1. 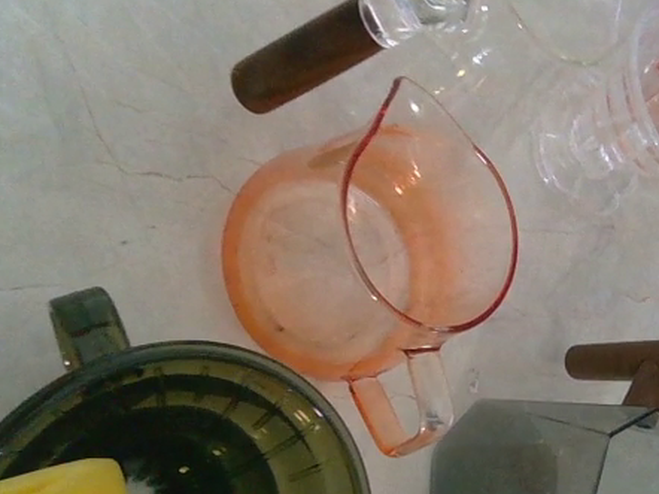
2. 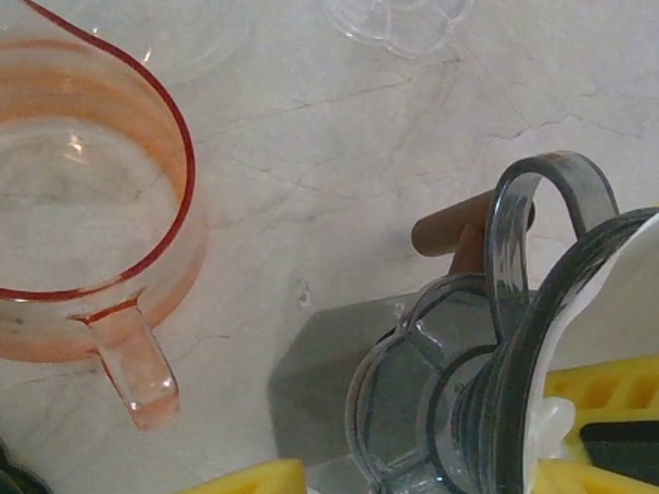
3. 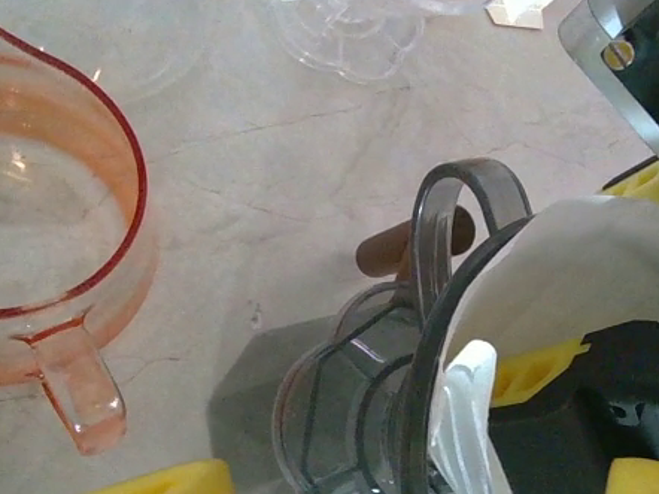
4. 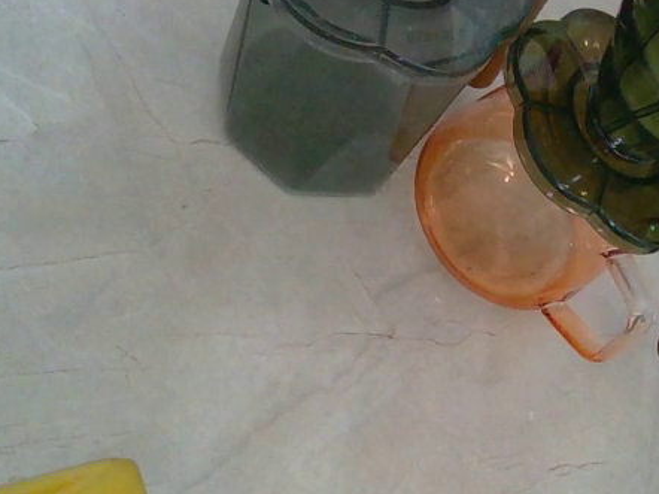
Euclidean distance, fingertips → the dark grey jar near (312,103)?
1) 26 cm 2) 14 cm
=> 2
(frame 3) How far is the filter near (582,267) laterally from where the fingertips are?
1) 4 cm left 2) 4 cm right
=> 2
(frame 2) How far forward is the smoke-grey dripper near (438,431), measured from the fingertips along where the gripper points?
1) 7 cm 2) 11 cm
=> 1
